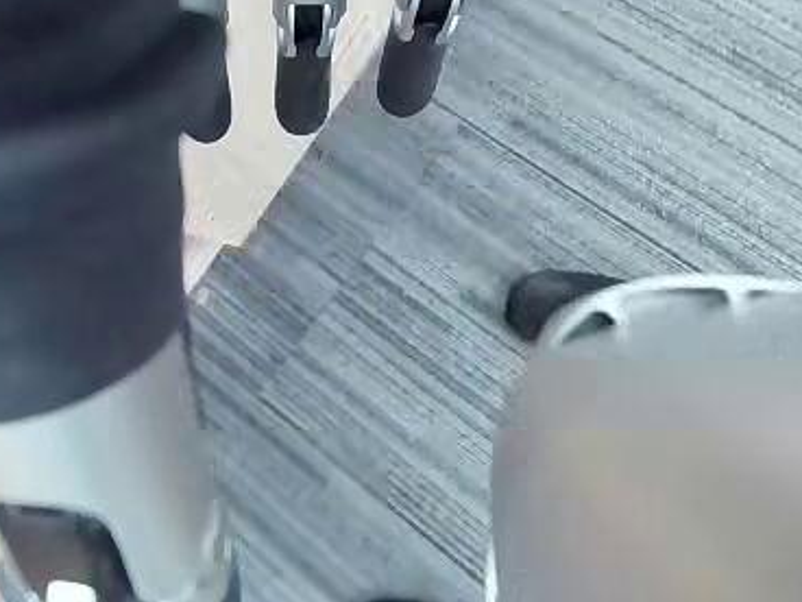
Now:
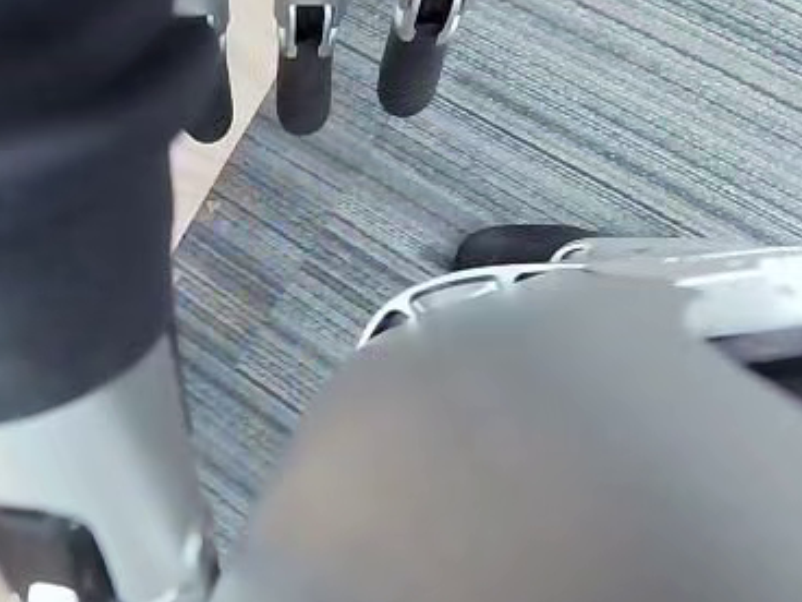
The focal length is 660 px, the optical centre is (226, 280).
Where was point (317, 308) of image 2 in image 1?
[347, 342]
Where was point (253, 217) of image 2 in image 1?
[291, 243]
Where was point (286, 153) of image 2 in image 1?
[329, 183]
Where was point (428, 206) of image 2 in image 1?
[470, 247]
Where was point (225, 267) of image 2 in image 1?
[257, 291]
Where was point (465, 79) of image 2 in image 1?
[517, 125]
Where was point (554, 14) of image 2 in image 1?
[613, 68]
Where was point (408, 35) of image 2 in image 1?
on the gripper
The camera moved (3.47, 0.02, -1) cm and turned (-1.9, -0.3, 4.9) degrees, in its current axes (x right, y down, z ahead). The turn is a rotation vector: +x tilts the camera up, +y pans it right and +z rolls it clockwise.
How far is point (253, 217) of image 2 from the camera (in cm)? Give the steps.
In image 1: (291, 243)
Lens distortion: small
With the camera's turn undone = (291, 243) rotated by (1.9, 0.3, -4.9) degrees = (290, 215)
Disparity in x = 290 - 253 = 37 px
Pixels from centre = 290 - 226 = 64 px
Depth = (focal length * move right - pixels from centre * move ahead) / disparity = (660 * 3.47 - 64 * (-1)) / 37 = (2290.2 - (-64)) / 37 = 2354.2 / 37 = 63.6 cm
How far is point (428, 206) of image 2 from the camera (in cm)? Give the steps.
In image 1: (470, 247)
Lens distortion: small
With the camera's turn undone = (470, 247) rotated by (1.9, 0.3, -4.9) degrees = (470, 204)
Disparity in x = 470 - 428 = 42 px
Pixels from centre = 470 - 226 = 244 px
Depth = (focal length * move right - pixels from centre * move ahead) / disparity = (660 * 3.47 - 244 * (-1)) / 42 = (2290.2 - (-244)) / 42 = 2534.2 / 42 = 60.3 cm
